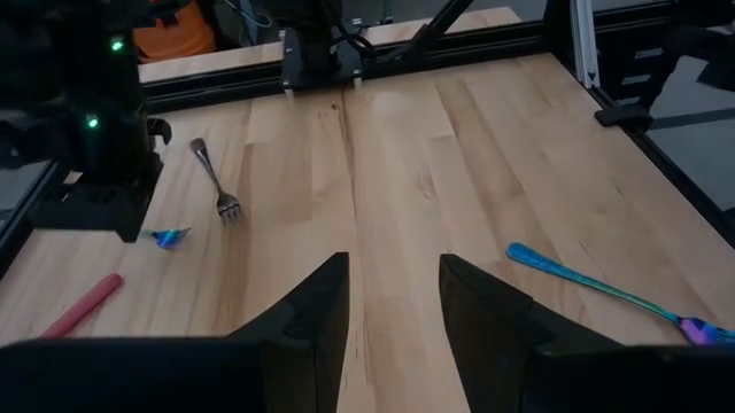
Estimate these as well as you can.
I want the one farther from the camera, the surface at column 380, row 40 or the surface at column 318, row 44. The surface at column 380, row 40
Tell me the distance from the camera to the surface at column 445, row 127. Approximately 19.1 inches
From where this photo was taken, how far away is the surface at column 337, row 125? Approximately 20.2 inches
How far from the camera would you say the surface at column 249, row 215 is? Approximately 16.6 inches
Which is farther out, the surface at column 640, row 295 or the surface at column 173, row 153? The surface at column 173, row 153
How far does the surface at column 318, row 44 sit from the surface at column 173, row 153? Approximately 10.1 inches
